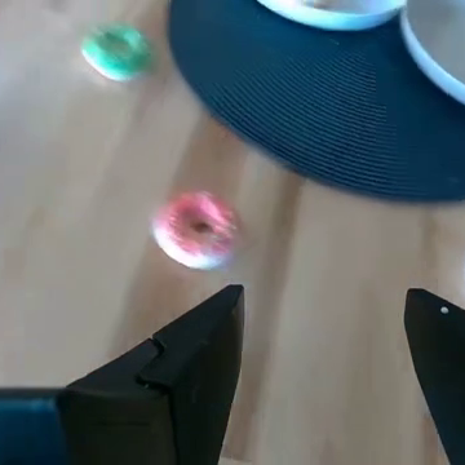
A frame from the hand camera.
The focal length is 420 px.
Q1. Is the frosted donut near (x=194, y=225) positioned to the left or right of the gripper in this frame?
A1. left

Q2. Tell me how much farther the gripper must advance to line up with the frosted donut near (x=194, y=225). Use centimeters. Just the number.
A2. 14.1

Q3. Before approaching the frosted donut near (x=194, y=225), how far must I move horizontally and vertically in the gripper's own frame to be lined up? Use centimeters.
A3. 7.1 to the left, 2.4 down

